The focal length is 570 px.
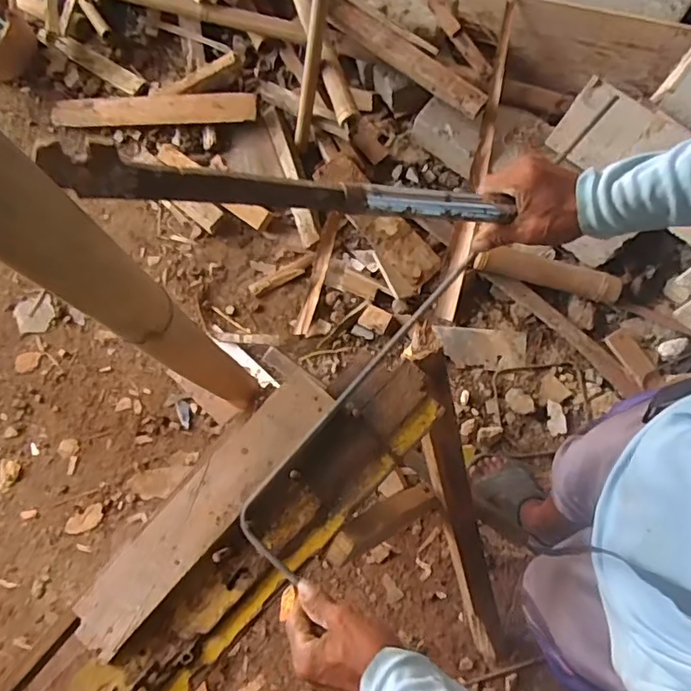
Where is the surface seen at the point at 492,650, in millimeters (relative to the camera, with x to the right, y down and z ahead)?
(322, 667, 1244)

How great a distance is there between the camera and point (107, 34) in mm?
1660

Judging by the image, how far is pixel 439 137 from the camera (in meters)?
1.419

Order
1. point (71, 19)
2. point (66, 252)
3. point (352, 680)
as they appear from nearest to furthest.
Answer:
1. point (66, 252)
2. point (352, 680)
3. point (71, 19)

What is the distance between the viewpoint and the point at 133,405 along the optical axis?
143.8cm

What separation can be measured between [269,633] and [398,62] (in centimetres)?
137.3

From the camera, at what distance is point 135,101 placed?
1.532 meters

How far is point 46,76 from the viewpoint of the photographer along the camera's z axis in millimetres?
1637

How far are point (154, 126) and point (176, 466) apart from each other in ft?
2.977

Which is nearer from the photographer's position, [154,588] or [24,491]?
[154,588]

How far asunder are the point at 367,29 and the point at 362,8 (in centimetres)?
5.5

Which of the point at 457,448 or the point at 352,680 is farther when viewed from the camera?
the point at 457,448

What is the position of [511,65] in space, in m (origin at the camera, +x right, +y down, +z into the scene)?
(0.410, -0.694, 1.411)

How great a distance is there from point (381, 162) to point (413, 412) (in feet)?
3.518

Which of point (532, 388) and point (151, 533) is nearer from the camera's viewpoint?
point (151, 533)

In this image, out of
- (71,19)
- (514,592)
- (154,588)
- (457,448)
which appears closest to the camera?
(154,588)

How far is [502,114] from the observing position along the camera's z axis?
4.672 ft

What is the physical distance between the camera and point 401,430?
0.599 metres

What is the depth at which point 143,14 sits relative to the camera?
1.628 m

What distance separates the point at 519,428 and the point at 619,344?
0.322 m

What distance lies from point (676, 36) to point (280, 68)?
0.977 meters

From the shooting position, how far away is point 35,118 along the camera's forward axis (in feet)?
5.418

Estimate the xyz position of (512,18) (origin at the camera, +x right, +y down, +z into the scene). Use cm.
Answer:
(38.5, -75.4, 131.6)
